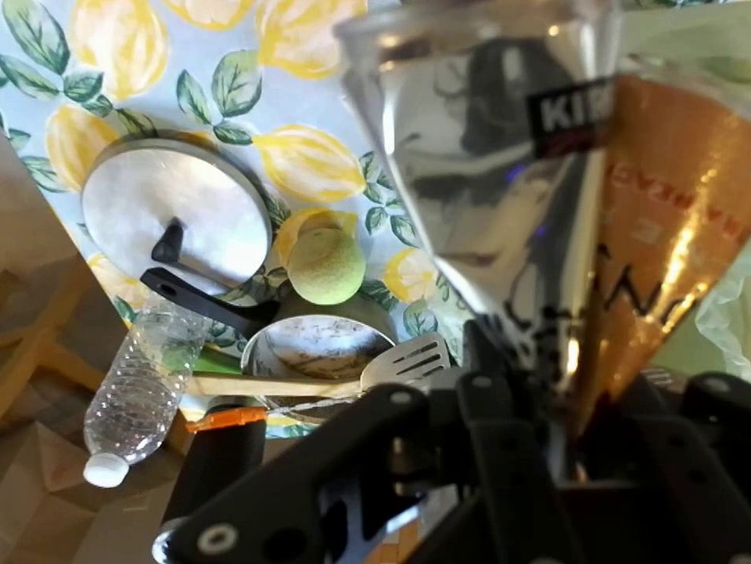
Determine whether the green fruit near <326, 267> is narrower than 30 mm. No.
Could you check which is nearer to the camera, the copper can or the green fruit near <326, 267>? The copper can.
The copper can near <698, 157> and the green fruit near <326, 267>: distance? 380 mm.
